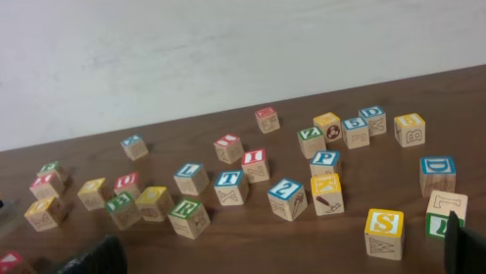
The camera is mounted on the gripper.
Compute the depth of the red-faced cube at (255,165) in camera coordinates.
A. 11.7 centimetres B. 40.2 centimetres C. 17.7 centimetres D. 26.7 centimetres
B
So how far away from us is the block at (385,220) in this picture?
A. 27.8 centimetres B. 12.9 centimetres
A
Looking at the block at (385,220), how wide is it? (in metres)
0.031 metres
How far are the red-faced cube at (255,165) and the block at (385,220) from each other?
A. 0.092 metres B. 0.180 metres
B
